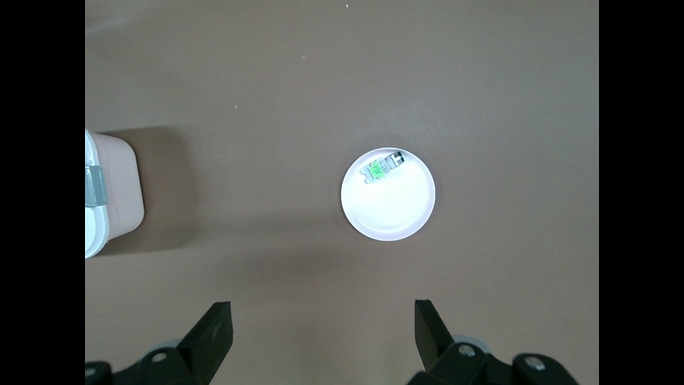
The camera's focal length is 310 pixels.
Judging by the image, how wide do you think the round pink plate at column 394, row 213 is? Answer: Around 188 mm, I'd say.
